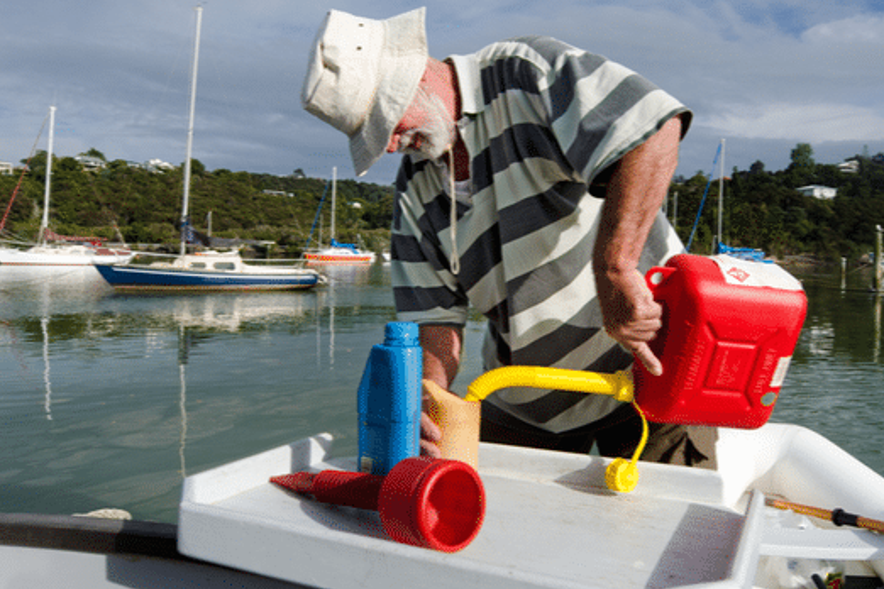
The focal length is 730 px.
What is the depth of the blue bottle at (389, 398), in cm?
129.1
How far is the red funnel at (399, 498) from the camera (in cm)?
109.1
